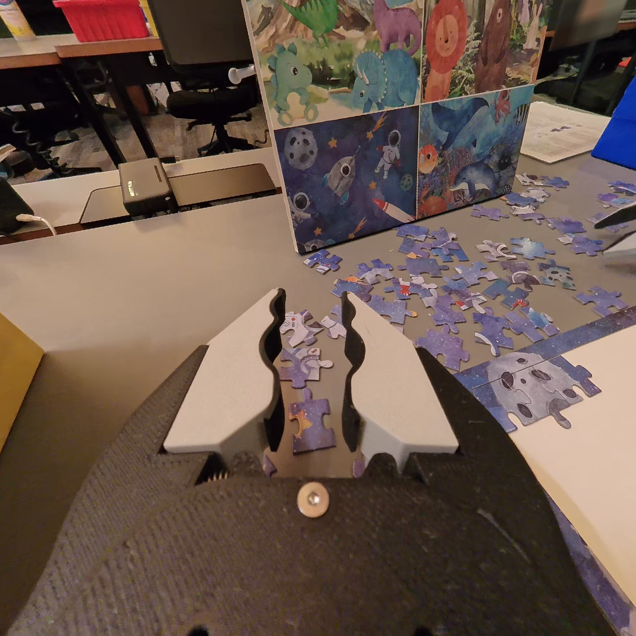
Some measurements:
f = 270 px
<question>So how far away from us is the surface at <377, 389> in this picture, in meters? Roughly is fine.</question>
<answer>Around 0.08 meters.</answer>
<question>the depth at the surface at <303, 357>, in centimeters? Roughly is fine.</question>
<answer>21 centimeters, roughly.</answer>
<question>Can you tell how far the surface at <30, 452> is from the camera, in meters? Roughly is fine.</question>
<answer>0.17 meters.</answer>
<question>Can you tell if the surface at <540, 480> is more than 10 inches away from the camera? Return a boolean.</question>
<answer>False</answer>
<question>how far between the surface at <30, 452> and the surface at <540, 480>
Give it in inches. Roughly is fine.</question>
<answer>Just about 12 inches.</answer>
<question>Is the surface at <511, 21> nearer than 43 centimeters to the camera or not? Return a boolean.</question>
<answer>True</answer>
